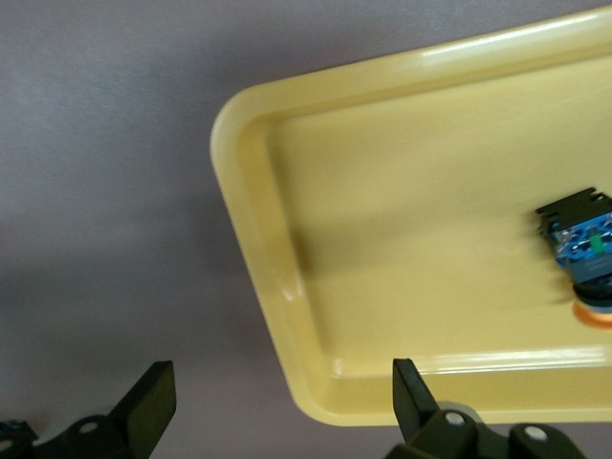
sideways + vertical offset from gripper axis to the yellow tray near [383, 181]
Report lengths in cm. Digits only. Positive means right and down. 5.8, -8.2
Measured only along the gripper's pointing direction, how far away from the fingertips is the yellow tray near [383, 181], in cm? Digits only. 7.3
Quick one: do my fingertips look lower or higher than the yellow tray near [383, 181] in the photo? lower
